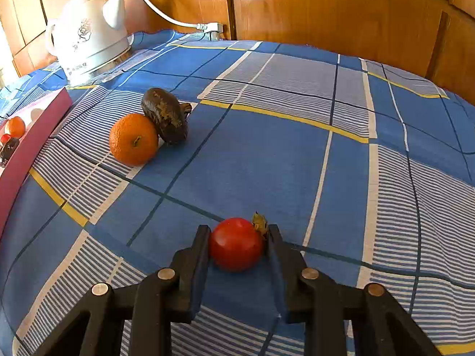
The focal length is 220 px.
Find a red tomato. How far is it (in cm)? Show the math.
Location: (237, 244)
Edges: (236, 217), (236, 272)
Size in pixels = 272 − 217 = 55 px
True size ≈ 2.7 cm
Distance = focal length × true size / size in pixels = 220 × 2.7 / 55 = 10.8 cm
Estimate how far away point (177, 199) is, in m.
0.141
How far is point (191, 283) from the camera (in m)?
0.074
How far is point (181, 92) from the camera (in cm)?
23.0
